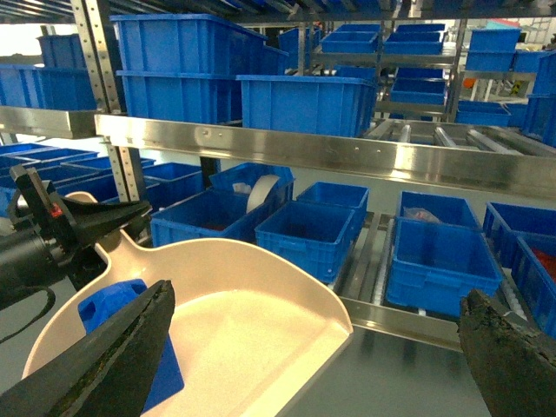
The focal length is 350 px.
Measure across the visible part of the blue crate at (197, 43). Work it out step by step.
Physical span ≈ 48.0 cm
Endpoints: (119, 40), (262, 46)
Span in the image = √((262 - 119)² + (46 - 40)²) = 143 px
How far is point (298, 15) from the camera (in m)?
1.569
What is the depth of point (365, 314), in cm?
113.0
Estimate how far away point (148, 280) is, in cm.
31.5
